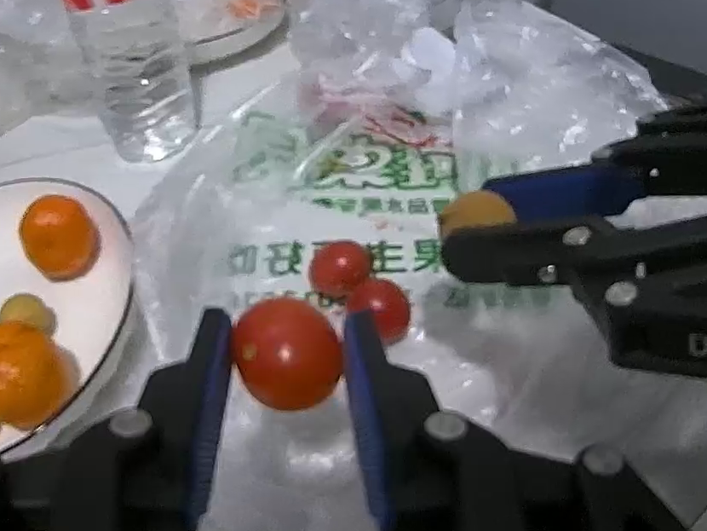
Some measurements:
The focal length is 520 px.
1. Shove the orange near (14,375) toward the red tomato near (289,355): does it go left or right in this picture?
right
2. If a cloth were dragged sideways across the view toward the left, which would be the final one it met, the orange near (14,375) or the red tomato near (289,355)?
the orange
3. Moving straight at a fixed speed, which of the red tomato near (289,355) or the orange near (14,375) would take the camera more seconds to touch?
the orange
